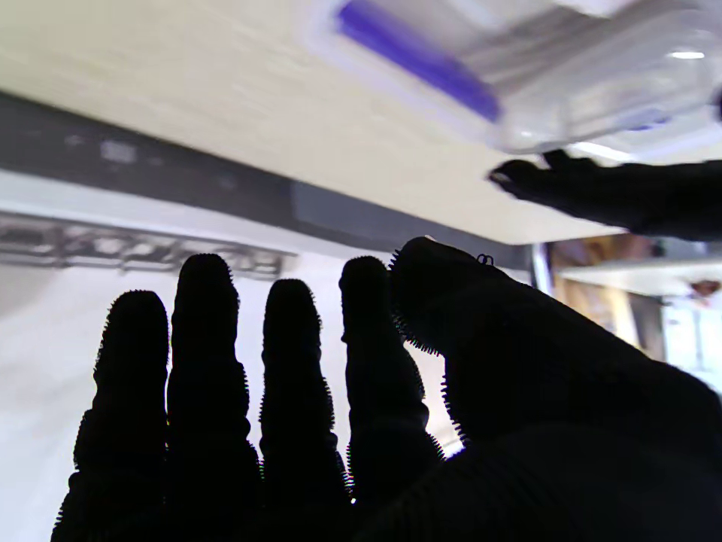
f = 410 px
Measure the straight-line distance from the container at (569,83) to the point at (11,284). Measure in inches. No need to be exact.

That's roughly 18in.

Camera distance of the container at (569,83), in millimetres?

The container at (569,83) sits about 335mm away.

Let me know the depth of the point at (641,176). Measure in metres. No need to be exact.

Maybe 0.27m.

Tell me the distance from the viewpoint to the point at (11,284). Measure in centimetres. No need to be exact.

It's about 29cm away.

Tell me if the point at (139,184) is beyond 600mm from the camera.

No.

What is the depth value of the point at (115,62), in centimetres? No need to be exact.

It's 28cm away.

